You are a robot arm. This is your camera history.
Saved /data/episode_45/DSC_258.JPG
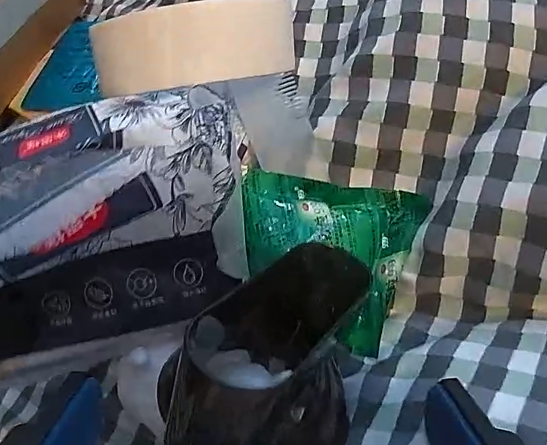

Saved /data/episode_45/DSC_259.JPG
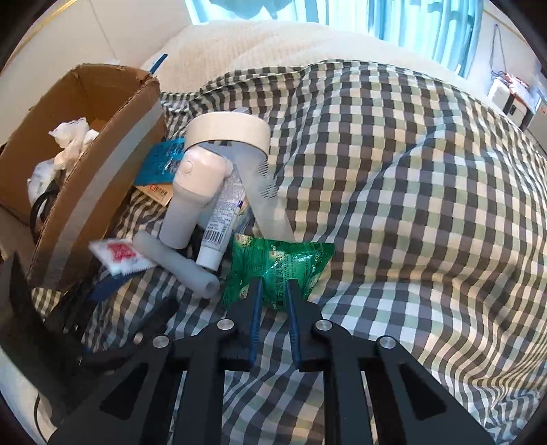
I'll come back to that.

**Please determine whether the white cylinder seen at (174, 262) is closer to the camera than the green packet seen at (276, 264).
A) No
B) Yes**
A) No

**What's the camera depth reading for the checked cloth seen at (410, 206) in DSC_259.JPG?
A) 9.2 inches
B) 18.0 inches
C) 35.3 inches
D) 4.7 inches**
D) 4.7 inches

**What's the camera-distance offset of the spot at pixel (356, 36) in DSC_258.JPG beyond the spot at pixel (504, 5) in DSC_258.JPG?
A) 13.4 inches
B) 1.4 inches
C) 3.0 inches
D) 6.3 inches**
B) 1.4 inches

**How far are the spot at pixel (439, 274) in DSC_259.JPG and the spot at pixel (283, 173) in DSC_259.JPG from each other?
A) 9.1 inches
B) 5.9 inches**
B) 5.9 inches

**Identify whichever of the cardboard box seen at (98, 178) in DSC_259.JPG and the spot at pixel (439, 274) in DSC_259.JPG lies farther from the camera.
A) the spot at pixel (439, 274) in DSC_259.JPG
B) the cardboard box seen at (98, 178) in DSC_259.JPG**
B) the cardboard box seen at (98, 178) in DSC_259.JPG

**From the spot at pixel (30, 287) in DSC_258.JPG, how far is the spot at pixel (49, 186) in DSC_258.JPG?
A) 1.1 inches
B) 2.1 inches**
A) 1.1 inches

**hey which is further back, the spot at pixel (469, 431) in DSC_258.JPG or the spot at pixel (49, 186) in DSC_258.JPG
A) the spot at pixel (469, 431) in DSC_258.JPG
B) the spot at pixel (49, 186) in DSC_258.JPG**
B) the spot at pixel (49, 186) in DSC_258.JPG

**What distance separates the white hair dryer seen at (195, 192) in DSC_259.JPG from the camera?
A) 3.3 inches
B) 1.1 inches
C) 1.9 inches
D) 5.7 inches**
D) 5.7 inches

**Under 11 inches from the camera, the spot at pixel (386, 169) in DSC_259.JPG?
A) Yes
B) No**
A) Yes

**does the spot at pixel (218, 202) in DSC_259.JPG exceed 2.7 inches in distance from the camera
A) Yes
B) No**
A) Yes

